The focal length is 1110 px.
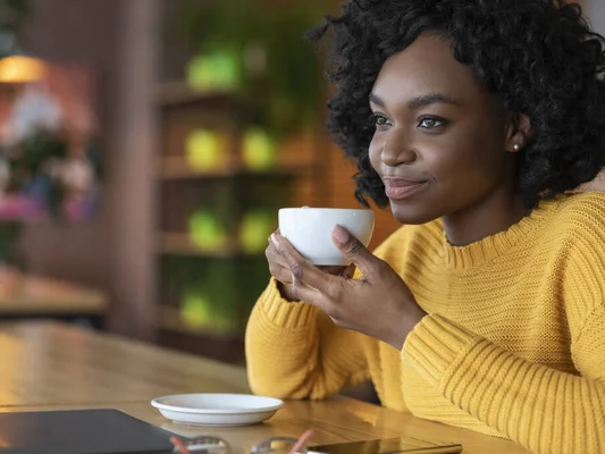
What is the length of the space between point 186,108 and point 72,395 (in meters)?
4.56

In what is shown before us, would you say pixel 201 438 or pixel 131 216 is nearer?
pixel 201 438

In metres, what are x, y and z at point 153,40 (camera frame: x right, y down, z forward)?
(-0.84, -1.06, 6.28)

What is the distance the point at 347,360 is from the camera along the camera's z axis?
179 centimetres

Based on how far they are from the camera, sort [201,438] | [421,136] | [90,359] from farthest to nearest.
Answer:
[90,359] → [421,136] → [201,438]

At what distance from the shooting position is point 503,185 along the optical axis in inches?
61.8

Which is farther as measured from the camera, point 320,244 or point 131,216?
point 131,216

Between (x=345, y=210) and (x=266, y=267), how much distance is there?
409 cm

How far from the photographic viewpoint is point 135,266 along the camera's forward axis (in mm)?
6595

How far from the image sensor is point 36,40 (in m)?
6.57

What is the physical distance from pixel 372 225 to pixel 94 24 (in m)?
5.67

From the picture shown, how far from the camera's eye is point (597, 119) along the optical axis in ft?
5.01

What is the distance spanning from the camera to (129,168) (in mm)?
6677

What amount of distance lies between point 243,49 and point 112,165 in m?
1.83

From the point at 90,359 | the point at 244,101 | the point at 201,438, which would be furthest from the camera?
the point at 244,101

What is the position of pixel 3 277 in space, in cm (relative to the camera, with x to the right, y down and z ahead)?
(-147, 25, 545)

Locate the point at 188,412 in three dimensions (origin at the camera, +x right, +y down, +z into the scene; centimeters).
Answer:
(-14, 22, 133)

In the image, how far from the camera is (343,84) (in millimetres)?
1781

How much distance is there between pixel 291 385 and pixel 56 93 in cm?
528

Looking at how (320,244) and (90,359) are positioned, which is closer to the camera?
(320,244)

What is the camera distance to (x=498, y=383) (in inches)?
49.2

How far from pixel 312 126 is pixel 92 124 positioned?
210 centimetres

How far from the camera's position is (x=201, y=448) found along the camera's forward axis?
1.14m
